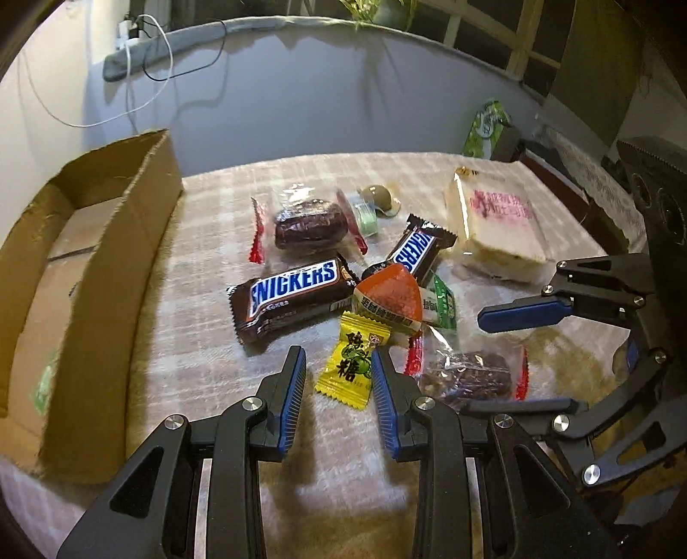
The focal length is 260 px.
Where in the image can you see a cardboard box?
(107, 267)

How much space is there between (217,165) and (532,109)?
124.0 cm

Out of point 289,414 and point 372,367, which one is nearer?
point 289,414

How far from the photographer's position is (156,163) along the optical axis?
14.2cm

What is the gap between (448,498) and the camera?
4.1 cm

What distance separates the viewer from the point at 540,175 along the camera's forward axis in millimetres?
641

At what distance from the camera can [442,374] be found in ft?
0.402

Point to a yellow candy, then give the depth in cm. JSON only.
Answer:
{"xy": [350, 361], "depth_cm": 13.2}

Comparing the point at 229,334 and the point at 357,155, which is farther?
the point at 357,155

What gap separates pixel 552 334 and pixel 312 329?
194mm

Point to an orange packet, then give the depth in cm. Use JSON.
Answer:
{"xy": [391, 297], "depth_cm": 13.2}

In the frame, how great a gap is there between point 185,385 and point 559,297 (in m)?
0.214

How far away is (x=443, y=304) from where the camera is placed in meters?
0.153

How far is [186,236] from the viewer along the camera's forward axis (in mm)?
179

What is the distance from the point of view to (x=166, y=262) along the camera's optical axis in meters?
0.162

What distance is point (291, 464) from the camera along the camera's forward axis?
0.102 m

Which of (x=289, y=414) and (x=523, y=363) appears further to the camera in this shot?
(x=523, y=363)

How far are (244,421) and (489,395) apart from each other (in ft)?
0.384

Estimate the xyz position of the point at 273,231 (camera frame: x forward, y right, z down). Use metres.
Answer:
(0.164, -0.042, -0.035)

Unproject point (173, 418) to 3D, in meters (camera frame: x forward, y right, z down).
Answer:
(0.066, -0.054, 0.043)
